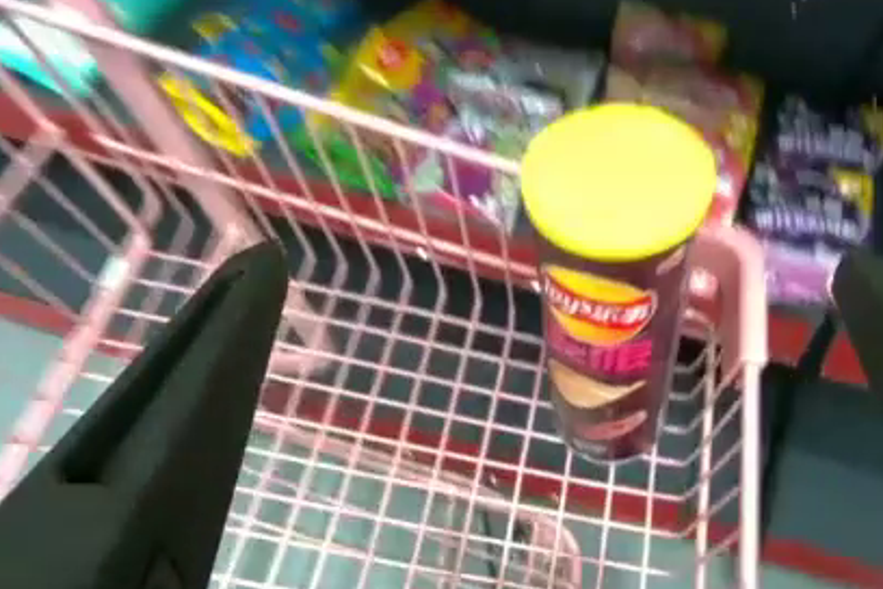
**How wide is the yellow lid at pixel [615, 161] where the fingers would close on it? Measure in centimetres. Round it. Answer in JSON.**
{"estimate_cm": 7}

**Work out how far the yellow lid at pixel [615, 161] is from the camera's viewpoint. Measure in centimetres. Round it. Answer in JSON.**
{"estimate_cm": 28}

